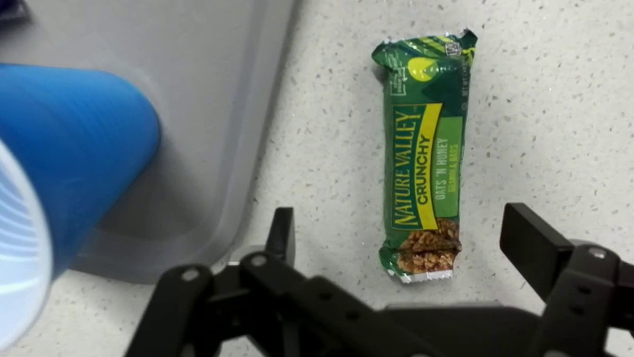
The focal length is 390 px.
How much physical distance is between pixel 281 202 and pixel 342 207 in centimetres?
3.6

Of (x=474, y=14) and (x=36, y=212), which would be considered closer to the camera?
(x=36, y=212)

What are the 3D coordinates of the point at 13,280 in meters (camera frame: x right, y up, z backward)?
(-0.109, -0.037, -0.141)

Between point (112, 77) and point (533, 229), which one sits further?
point (112, 77)

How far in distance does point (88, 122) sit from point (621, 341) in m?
0.337

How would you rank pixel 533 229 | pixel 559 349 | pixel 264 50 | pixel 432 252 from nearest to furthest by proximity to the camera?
1. pixel 559 349
2. pixel 533 229
3. pixel 264 50
4. pixel 432 252

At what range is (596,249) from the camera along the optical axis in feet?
0.372

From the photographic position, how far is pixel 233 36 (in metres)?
0.196

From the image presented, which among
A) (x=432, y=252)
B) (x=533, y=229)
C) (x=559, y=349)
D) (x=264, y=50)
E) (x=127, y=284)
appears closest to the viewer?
(x=559, y=349)

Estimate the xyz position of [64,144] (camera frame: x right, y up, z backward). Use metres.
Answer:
(-0.076, 0.010, -0.119)

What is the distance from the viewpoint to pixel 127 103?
0.179m

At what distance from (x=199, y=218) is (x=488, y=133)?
0.564 ft

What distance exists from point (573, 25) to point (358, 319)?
201 millimetres

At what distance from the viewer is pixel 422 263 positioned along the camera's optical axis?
0.210 meters

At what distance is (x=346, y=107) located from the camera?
21.1 cm

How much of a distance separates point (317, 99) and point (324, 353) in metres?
0.149

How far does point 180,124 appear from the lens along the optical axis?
21.0 centimetres

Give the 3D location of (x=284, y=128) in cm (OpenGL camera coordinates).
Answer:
(-1.8, 2.7, -21.4)

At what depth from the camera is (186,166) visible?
0.712 feet

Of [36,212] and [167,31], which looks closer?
[36,212]

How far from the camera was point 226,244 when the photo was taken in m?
0.219

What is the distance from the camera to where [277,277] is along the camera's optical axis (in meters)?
0.104
